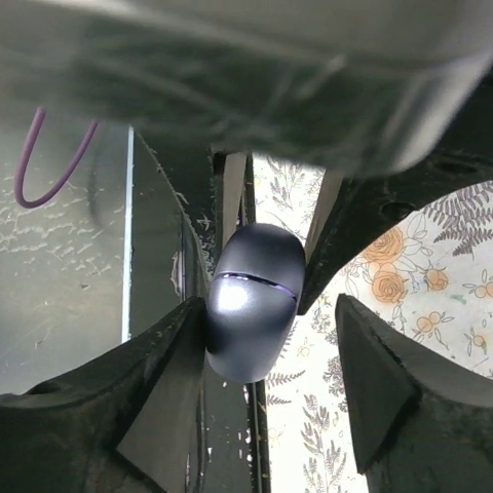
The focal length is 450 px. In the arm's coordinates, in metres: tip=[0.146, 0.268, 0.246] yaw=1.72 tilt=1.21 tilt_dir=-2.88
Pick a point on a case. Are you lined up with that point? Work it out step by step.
Case: at (252, 300)
Where the gripper would land if it went straight down: (270, 306)
Gap right in the image ≈ 0.002 m
Gap up in the image ≈ -0.003 m
Image right, in the arm's axes = (cos(yaw), sin(yaw)) = (cos(1.72), sin(1.72)) = (-0.149, 0.989)
Image up, in the arm's axes = (-sin(yaw), cos(yaw)) = (-0.989, -0.149)
Move = gap right · image right + gap up · image up = 0.002 · (-0.149, 0.989) + (-0.003) · (-0.989, -0.149) = (0.003, 0.002) m
New position = tip + move = (0.146, 0.268) + (0.003, 0.002) = (0.149, 0.270) m
Distance to move = √(0.003² + 0.002²) = 0.004 m
Lined up (within 0.02 m)? 0.004 < 0.02, so yes
